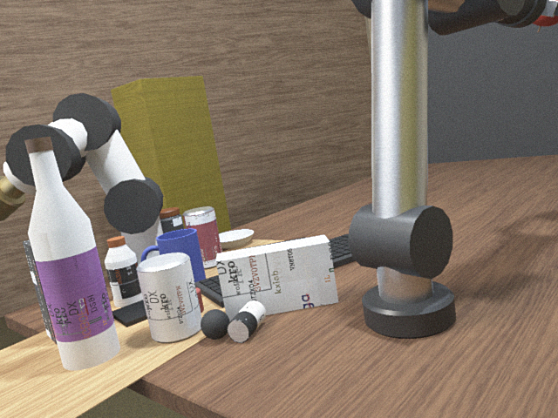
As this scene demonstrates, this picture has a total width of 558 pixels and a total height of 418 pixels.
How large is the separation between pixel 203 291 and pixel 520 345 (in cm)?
48.3

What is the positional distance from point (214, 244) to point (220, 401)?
0.498m

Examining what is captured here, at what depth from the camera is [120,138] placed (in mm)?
928

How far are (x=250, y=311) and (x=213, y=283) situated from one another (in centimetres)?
19.8

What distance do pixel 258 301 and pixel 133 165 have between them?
433mm

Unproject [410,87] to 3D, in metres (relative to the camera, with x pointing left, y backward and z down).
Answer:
(-0.149, -0.535, -0.138)

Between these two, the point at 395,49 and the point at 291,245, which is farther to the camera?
the point at 291,245

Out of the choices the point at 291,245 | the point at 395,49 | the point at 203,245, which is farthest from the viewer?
the point at 203,245

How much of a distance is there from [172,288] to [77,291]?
0.119 m

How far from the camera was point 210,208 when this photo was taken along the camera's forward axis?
0.958m

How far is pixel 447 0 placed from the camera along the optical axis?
56.3cm

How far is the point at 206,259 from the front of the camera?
953 millimetres

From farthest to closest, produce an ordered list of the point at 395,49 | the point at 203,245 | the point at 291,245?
the point at 203,245, the point at 291,245, the point at 395,49

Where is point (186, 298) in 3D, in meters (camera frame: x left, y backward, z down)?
(0.127, -0.632, 0.122)

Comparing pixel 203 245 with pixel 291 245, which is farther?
pixel 203 245

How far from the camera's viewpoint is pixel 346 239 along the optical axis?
0.954m

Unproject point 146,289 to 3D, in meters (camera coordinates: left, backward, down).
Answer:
(0.178, -0.622, 0.109)

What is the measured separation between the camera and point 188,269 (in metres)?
0.640

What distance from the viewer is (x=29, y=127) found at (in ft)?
2.557

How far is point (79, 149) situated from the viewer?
858 mm

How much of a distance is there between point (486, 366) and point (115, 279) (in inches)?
23.36

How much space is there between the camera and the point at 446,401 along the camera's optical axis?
0.427 metres
